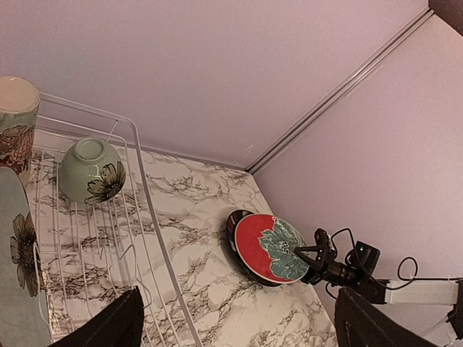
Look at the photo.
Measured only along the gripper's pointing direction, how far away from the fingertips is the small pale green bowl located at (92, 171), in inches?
8.9
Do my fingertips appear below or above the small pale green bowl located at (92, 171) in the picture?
below
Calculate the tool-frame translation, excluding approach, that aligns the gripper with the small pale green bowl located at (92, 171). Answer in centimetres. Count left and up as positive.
[+21.2, -3.5]
